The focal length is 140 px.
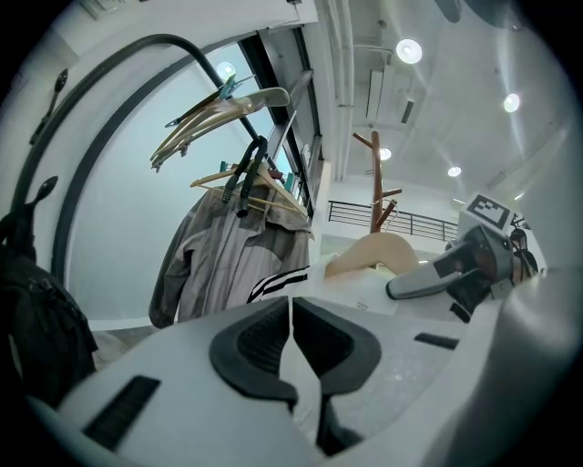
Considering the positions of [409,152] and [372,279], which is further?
[409,152]

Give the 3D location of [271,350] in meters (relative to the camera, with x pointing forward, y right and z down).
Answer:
(0.073, -0.012, 0.078)

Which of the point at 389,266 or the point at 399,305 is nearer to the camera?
the point at 399,305

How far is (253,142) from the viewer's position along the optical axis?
1.424 feet

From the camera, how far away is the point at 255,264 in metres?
0.46

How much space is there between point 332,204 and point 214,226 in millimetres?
4804

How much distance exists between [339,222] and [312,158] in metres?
2.36

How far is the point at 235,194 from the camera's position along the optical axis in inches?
16.85

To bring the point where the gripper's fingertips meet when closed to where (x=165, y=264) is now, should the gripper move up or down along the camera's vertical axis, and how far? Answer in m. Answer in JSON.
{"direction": "down", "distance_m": 0.073}

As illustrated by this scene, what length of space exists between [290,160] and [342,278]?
178.2 centimetres

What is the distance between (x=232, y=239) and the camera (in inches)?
18.41

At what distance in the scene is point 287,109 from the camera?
3.692 ft

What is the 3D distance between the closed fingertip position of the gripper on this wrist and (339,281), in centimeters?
11.2

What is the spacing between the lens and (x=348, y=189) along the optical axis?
15.746 ft

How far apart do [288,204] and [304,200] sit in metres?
2.31

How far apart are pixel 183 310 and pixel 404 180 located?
20.804ft

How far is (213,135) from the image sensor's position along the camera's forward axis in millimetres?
614

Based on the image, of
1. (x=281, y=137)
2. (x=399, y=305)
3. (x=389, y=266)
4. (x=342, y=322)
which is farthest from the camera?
(x=281, y=137)

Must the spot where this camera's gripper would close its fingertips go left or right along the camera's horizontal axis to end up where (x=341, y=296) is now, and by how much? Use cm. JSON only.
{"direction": "right", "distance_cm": 6.4}

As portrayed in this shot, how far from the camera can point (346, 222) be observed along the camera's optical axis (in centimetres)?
451.2

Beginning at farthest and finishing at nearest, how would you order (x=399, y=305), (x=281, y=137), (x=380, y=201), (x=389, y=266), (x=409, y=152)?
(x=409, y=152)
(x=281, y=137)
(x=380, y=201)
(x=389, y=266)
(x=399, y=305)

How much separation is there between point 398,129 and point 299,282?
4.92m

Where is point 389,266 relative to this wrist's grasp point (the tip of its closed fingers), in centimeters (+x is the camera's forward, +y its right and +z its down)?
(5.1, 12.7, -0.5)

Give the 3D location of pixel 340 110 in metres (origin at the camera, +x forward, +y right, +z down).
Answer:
(2.560, 1.199, -2.886)

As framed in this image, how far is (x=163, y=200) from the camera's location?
1.462ft

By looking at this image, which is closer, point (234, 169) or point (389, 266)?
point (389, 266)

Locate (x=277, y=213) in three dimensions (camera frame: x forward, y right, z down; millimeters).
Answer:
(486, -45, -63)
